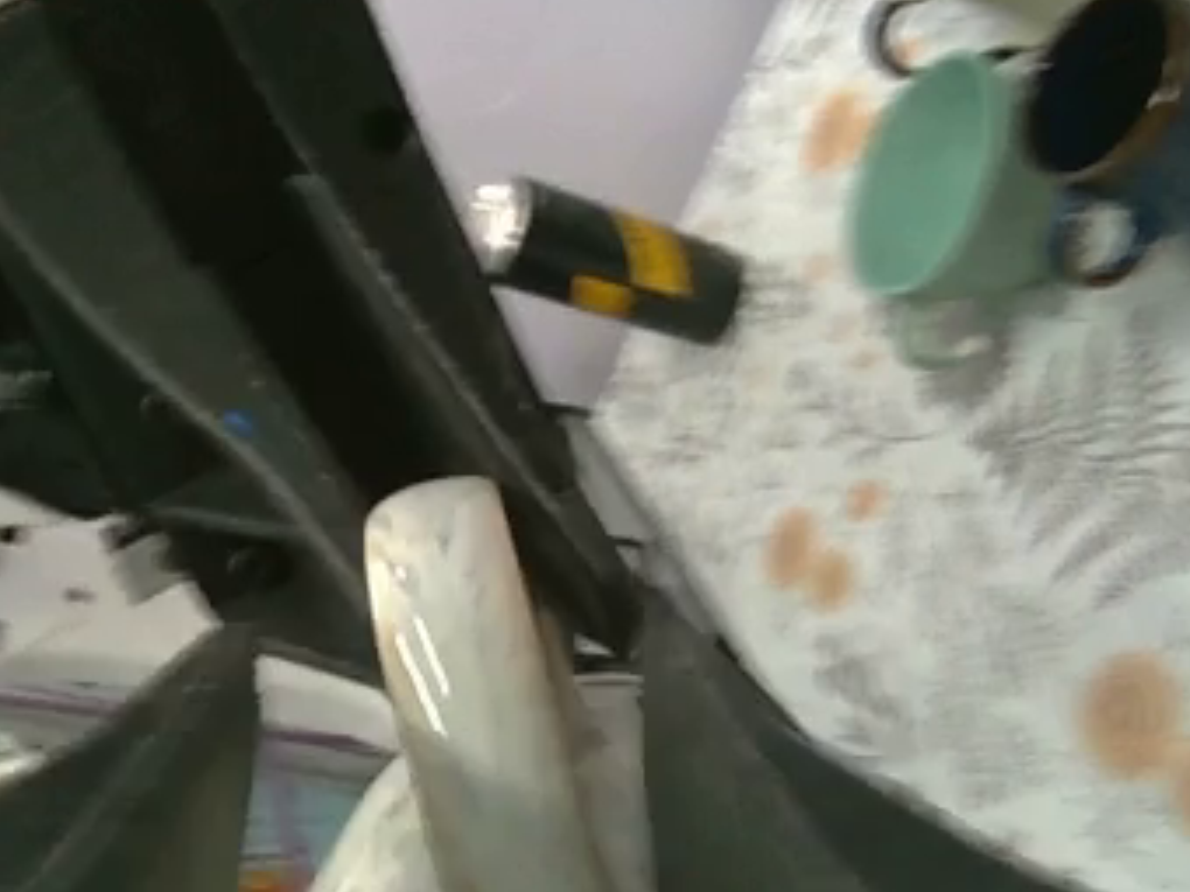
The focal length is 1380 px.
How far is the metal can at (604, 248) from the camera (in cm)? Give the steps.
Actual span ≈ 5.2 cm
Edges: (586, 308), (616, 211)
Apparent span = sqrt((616 - 586)^2 + (308 - 211)^2) = 102 px
Depth = focal length * actual span / apparent span = 1380 * 5.2 / 102 = 70.4 cm
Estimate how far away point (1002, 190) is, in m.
0.472
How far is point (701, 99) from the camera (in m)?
0.850
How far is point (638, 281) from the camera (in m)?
0.708
